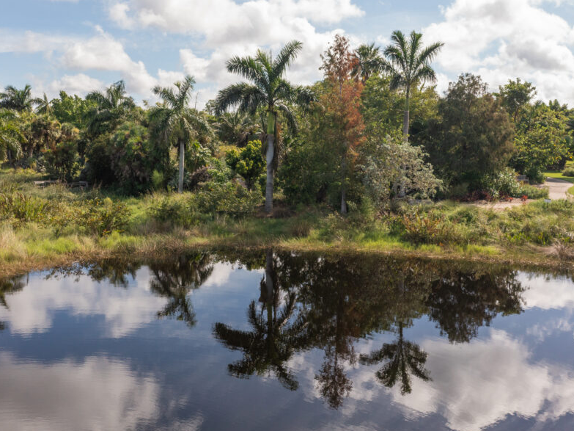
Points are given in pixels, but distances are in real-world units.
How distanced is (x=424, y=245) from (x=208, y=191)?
40.6ft

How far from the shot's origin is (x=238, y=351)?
9.40 meters

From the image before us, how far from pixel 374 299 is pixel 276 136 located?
13.9 meters

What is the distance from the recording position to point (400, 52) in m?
26.4

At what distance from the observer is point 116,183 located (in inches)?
1372

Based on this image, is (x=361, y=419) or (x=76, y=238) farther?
(x=76, y=238)

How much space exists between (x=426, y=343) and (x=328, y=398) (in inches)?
134

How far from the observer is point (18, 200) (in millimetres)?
18383

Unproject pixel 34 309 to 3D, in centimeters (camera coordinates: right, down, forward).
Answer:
(-699, 259, 1104)

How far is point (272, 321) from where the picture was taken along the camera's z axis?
1117 centimetres

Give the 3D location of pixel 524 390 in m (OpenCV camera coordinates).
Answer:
(4.56, 3.35, 8.23)

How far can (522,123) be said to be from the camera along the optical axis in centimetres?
4174

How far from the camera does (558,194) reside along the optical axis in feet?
103

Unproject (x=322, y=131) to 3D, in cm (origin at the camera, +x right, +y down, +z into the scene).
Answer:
(197, -465, 2268)

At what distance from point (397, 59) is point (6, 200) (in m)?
23.7

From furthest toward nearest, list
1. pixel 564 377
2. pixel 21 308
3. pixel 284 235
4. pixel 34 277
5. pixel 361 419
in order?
pixel 284 235 > pixel 34 277 > pixel 21 308 > pixel 564 377 > pixel 361 419

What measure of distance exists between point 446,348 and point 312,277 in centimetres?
584

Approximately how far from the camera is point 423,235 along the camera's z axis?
1887 cm

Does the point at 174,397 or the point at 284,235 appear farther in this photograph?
the point at 284,235

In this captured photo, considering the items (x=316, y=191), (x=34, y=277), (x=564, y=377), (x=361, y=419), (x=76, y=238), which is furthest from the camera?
(x=316, y=191)

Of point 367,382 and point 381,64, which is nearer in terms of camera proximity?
point 367,382

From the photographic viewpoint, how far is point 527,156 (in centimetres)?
3815

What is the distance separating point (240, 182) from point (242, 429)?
23648mm
